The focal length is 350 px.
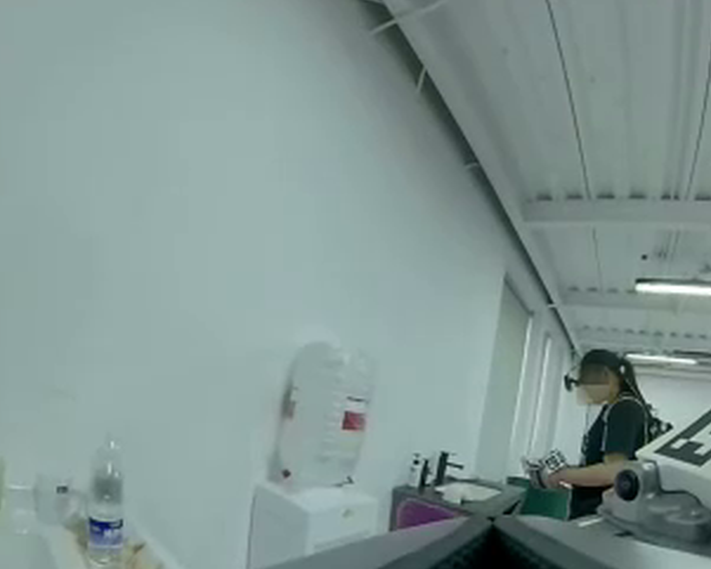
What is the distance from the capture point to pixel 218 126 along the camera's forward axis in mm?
1100

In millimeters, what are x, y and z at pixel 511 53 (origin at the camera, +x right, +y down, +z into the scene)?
(721, -1280, 1670)

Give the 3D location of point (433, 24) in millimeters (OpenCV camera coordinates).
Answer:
(287, -1310, 1629)

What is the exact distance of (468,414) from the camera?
2304 millimetres

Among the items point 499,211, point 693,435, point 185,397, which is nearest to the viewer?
point 693,435

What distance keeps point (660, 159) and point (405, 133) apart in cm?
167.2

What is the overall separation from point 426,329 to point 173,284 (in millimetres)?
1291

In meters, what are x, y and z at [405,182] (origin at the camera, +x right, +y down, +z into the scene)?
(0.230, -0.515, 1.816)

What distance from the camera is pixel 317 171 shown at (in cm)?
139.5

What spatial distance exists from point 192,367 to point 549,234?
10.088 ft

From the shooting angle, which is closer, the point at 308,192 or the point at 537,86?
the point at 308,192

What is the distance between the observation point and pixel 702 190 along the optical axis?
173.1cm

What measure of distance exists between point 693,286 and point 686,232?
0.507 meters

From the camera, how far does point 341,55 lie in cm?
146.1

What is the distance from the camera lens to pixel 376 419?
1582 millimetres

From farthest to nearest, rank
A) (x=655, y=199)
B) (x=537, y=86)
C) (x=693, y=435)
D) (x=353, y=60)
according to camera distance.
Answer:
(x=655, y=199) → (x=537, y=86) → (x=353, y=60) → (x=693, y=435)

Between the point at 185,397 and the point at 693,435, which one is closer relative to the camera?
the point at 693,435

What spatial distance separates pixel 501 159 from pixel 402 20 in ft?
4.068

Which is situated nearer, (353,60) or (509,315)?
(353,60)

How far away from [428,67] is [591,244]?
2.263 metres

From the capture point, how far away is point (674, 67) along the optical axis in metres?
1.229

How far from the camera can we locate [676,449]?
11.5cm

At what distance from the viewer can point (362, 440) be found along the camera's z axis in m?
1.154
